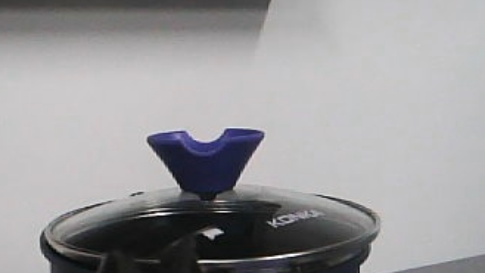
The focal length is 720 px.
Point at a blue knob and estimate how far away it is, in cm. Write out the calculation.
Position in the image: (205, 170)
Edges: (205, 142), (208, 196)
Size in the image = sqrt((208 - 205)^2 + (196 - 142)^2) = 54 px
Actual size ≈ 2.8 cm
Distance from the camera = focal length * actual size / size in the image = 720 * 2.8 / 54 = 37.3 cm
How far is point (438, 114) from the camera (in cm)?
78.9
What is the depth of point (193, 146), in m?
0.367
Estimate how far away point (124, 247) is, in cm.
33.2
